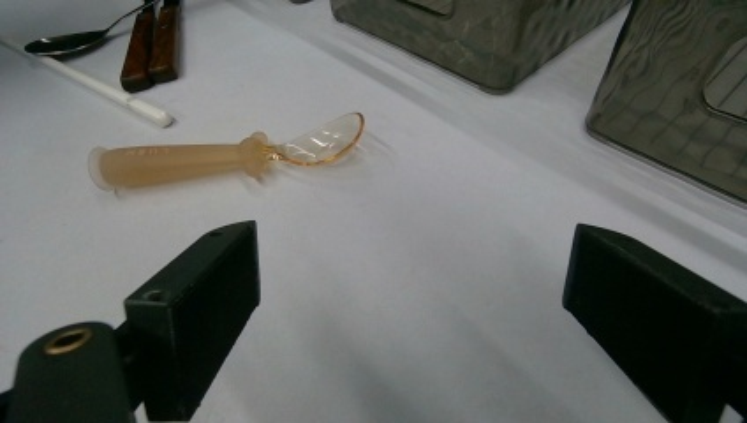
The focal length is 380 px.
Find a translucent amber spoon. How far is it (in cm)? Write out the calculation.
Position in the image: (147, 164)
Endpoints: (90, 175), (358, 137)
Span in the image = √((358 − 90)² + (175 − 137)²) = 271 px
Real span ≈ 12.9 cm
Depth = focal length × real span / span in the image = 380 × 12.9 / 271 = 18.1 cm
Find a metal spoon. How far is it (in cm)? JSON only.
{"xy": [64, 44], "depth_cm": 27.4}
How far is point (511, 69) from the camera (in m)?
0.195
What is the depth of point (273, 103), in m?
0.219
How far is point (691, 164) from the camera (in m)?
0.153
